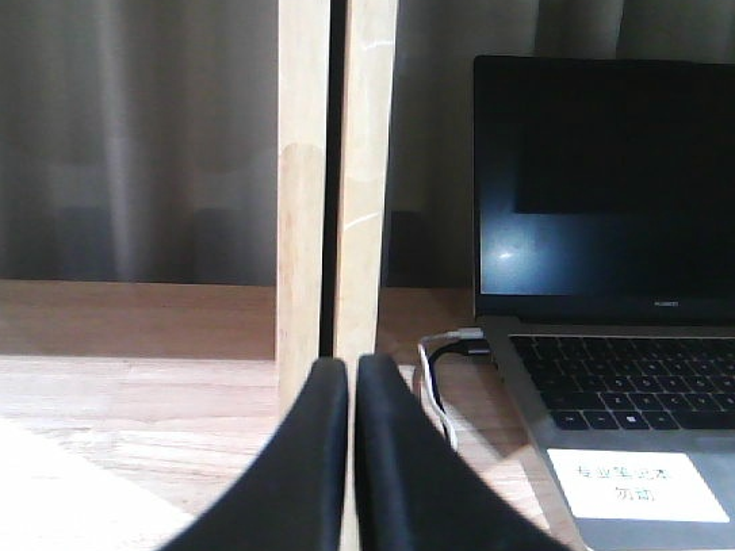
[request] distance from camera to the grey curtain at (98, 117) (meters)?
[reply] 0.592 meters
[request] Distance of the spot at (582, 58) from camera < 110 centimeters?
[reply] Yes
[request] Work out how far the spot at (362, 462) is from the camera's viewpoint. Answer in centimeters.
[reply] 10.5 centimeters
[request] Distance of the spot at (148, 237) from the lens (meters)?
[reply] 0.630 meters
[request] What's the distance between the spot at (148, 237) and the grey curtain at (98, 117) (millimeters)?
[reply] 118 millimeters
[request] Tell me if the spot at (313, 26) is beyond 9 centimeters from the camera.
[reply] Yes
